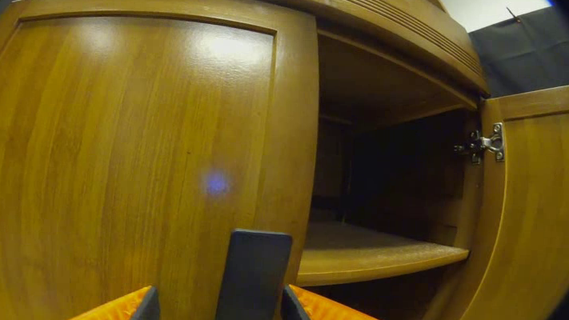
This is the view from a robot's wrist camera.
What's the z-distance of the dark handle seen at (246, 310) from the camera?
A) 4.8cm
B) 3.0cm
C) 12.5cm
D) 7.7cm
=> C
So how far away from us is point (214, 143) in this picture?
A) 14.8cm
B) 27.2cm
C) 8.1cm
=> A
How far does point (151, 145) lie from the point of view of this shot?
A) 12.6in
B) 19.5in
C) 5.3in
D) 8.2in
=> C
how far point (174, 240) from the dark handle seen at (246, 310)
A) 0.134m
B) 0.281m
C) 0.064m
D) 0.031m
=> C
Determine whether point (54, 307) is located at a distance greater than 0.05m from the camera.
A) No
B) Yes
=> B
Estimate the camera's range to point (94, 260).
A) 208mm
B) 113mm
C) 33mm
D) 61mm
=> B
